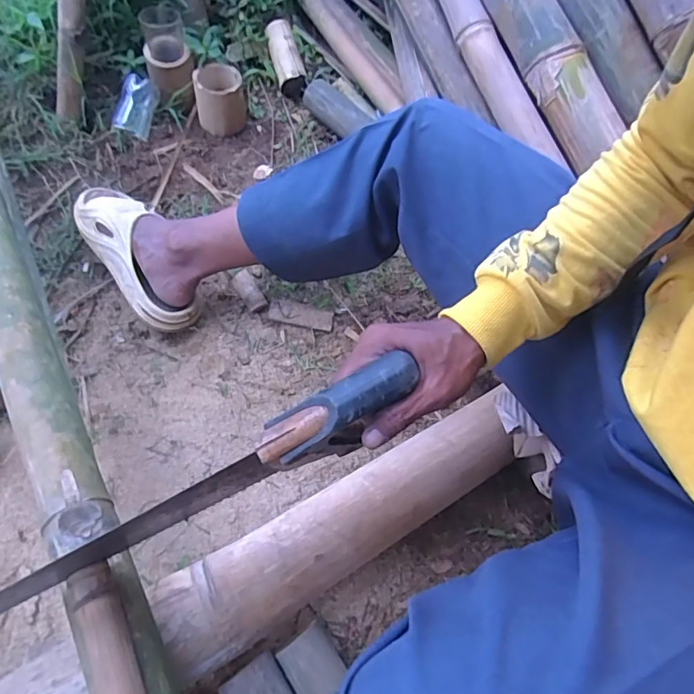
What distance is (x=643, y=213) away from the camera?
1.193 ft

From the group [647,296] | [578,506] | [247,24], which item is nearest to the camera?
[578,506]

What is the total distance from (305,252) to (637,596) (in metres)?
0.482

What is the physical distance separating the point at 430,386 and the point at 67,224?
72.2 cm

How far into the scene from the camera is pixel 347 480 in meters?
0.559

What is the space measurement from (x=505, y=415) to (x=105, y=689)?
424 mm

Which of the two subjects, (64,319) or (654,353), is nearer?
(654,353)

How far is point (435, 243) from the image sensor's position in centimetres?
52.3

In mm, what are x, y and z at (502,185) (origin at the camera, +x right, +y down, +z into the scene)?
(155, -161, 497)

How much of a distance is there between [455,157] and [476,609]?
42.0 cm

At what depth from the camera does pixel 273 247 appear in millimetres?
620

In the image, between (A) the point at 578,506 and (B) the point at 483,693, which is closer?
(B) the point at 483,693

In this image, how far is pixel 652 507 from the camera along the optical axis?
0.344 meters

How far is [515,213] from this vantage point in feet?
1.635

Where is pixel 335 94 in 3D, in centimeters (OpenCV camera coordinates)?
(-2.1, -46.0, 90.3)

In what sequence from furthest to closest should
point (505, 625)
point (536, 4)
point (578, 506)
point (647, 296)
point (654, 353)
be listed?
point (536, 4) → point (647, 296) → point (654, 353) → point (578, 506) → point (505, 625)

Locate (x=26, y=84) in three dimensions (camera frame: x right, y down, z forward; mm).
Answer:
(-553, -453, 854)

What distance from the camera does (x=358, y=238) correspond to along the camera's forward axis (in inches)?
23.24

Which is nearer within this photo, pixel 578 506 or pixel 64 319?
pixel 578 506

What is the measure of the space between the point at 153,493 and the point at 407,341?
41.8cm

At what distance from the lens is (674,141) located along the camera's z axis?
328 millimetres

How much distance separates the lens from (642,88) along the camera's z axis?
0.663 metres

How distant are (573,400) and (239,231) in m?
0.434
